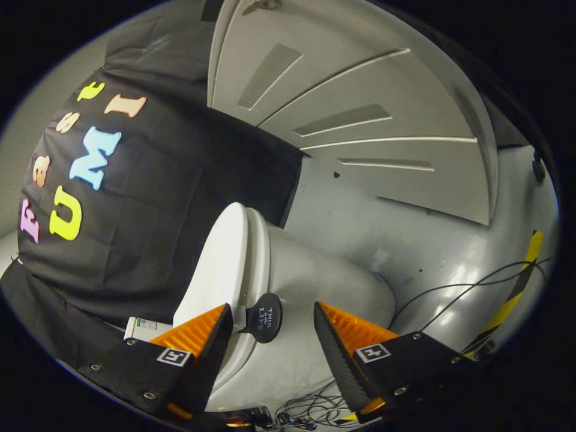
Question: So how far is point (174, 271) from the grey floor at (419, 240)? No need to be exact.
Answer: 1.09 m

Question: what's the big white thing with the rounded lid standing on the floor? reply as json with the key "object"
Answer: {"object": "toilet"}

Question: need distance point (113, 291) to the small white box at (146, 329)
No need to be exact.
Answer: 0.69 m

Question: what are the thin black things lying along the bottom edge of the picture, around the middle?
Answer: a tangle of cables

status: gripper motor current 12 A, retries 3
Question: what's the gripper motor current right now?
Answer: 12 A

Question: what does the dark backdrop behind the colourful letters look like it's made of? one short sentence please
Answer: it looks like it's made of black fabric.

